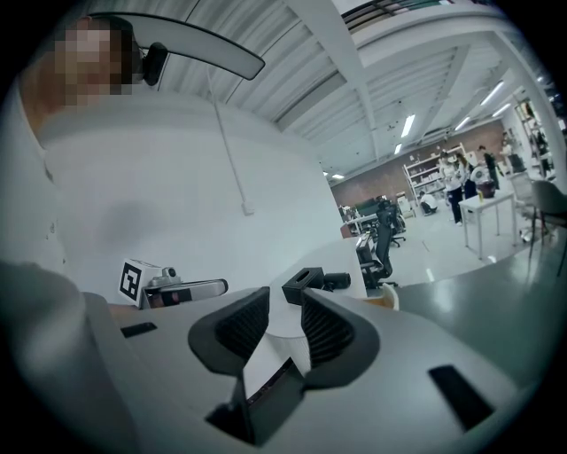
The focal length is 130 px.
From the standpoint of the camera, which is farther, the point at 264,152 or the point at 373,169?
the point at 373,169

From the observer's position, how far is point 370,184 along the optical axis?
468.6cm

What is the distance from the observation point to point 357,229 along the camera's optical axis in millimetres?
4017

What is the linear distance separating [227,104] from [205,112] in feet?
1.195

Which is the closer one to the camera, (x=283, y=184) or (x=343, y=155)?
(x=283, y=184)

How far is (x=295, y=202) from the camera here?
145.2cm

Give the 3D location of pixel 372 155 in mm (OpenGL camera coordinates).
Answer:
(3458, 2726, -4453)

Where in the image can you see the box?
(303, 285)

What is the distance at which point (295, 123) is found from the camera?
1.574 metres

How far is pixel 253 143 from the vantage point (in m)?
1.221

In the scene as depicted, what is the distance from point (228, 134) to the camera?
100.8cm

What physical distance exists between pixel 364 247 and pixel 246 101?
2455 mm

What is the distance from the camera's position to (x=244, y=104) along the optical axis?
1.172 meters

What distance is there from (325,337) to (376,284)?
2018 millimetres

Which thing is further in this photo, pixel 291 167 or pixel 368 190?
pixel 368 190

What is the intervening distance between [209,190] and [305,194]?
1.152 meters

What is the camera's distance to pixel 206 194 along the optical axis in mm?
769

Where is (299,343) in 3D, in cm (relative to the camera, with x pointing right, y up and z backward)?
(4.5, -40.8, -36.6)
